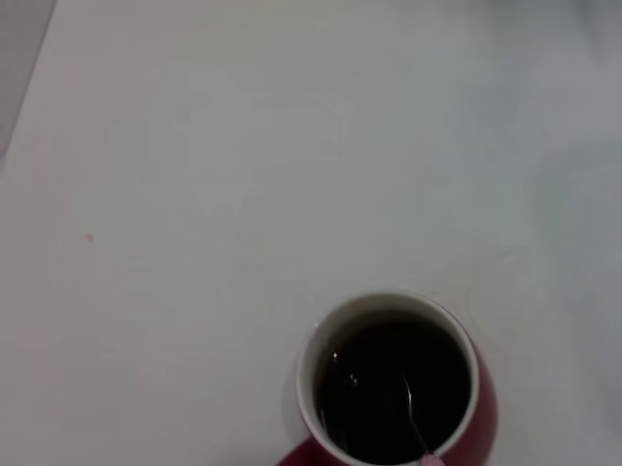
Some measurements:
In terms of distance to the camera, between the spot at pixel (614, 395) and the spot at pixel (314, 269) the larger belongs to the spot at pixel (314, 269).
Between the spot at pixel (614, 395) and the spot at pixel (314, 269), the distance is 18 centimetres.
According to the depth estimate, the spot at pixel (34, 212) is 48 centimetres from the camera.
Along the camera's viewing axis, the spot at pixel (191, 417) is 37 centimetres out.
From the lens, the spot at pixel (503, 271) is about 35 centimetres away.
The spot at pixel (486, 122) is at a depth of 40 centimetres.
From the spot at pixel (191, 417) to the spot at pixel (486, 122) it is 27 centimetres.
